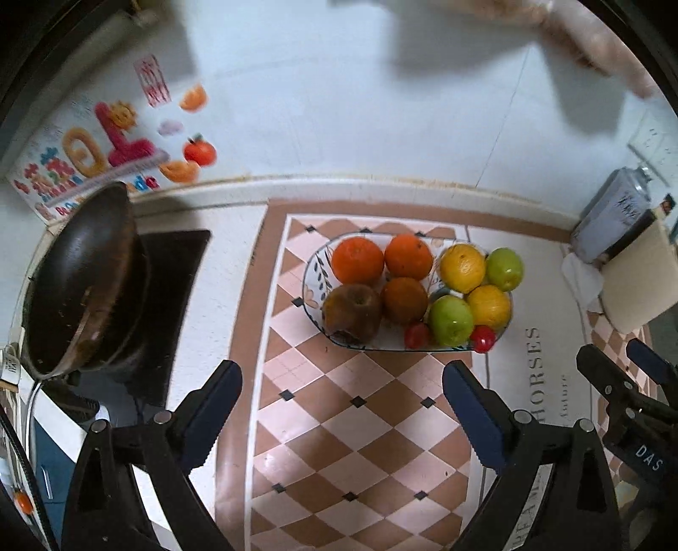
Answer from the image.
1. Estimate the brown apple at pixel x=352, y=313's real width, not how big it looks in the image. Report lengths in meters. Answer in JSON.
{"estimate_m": 0.062}
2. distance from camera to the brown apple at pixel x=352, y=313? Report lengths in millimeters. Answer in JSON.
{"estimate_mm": 258}
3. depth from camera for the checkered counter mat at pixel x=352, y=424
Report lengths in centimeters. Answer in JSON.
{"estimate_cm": 26.9}
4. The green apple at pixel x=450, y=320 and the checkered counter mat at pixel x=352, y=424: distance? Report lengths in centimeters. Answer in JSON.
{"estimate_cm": 16.0}
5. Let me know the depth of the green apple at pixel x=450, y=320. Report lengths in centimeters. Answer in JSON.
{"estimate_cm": 25.8}
